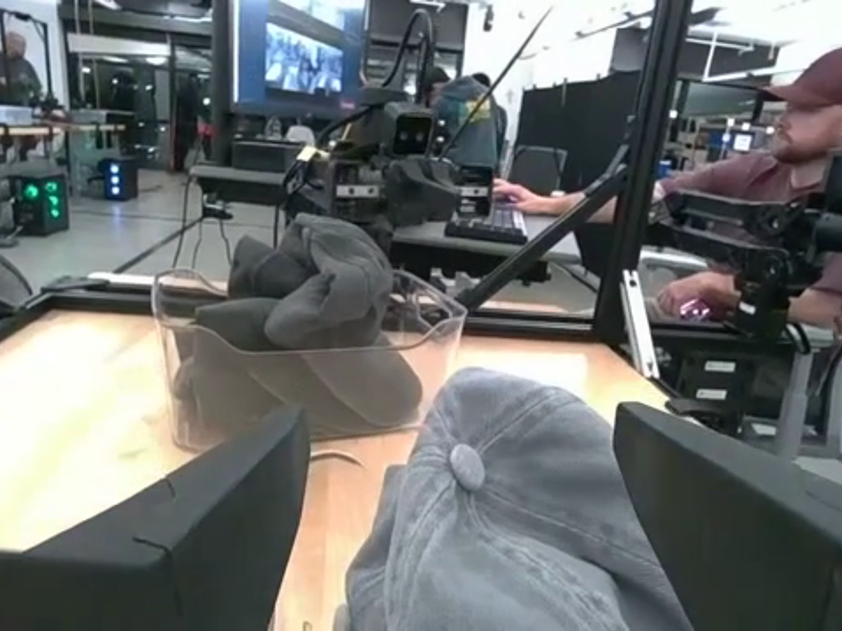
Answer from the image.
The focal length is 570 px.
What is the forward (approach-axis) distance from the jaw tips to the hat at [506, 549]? 1.6 in
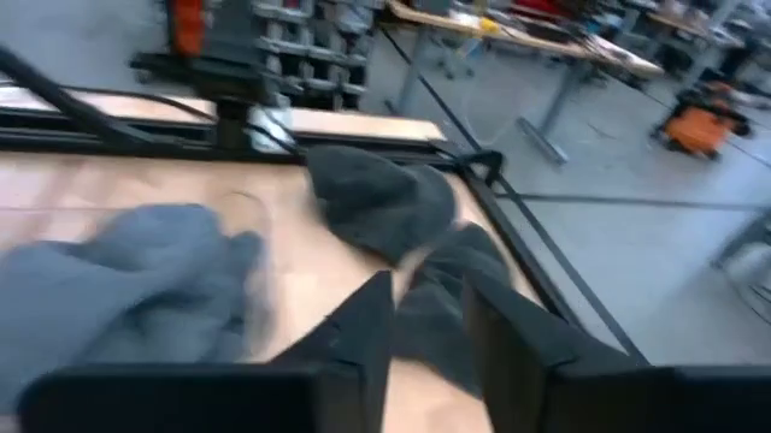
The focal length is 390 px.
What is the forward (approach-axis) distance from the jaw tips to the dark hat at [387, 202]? 14.4 in
